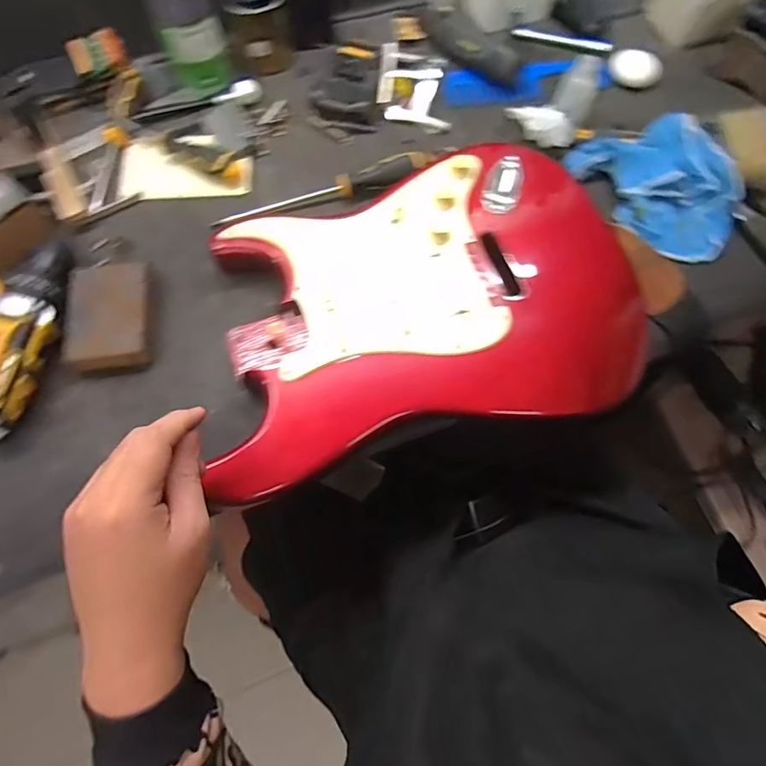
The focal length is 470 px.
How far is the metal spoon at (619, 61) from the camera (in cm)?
63.1
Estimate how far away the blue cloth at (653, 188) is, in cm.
53.3
